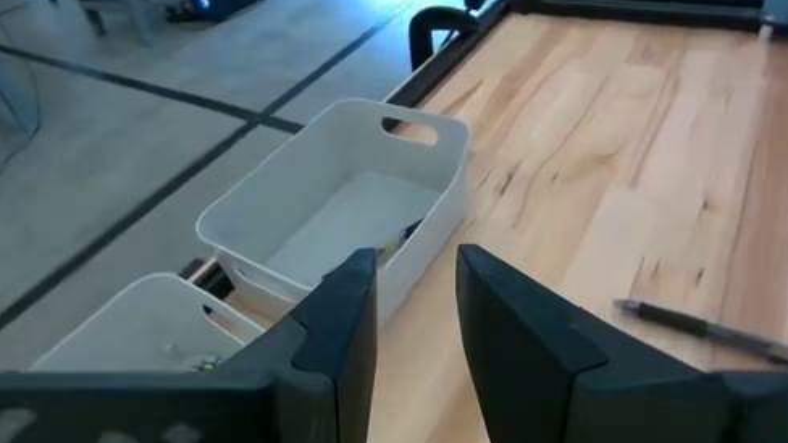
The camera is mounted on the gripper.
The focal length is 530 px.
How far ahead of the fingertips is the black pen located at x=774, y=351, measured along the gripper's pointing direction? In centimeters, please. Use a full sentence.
In the gripper's forward direction, the gap from the tips to the black pen located at x=774, y=351 measures 16.3 centimeters.
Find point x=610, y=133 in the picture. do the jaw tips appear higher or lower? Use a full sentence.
The jaw tips are lower in the picture.
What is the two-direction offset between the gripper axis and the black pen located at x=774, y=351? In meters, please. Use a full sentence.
To center the black pen located at x=774, y=351 on the tool axis, the gripper moves 0.237 meters to the right and 0.150 meters down.
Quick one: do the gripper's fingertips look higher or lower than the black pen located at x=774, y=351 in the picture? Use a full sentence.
The gripper's fingertips are higher in the picture.
